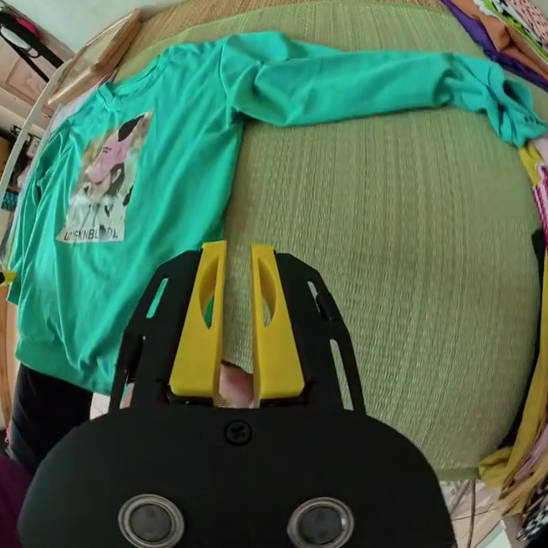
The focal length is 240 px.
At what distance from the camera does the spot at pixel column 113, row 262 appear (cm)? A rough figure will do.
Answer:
26 centimetres
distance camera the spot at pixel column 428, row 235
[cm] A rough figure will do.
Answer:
18 centimetres
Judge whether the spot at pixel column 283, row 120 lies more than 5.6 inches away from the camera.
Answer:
Yes
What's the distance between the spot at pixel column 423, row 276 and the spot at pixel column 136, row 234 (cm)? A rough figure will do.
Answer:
31 centimetres
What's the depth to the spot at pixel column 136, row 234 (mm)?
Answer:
256 millimetres
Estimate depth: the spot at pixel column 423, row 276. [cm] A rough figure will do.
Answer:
18 centimetres
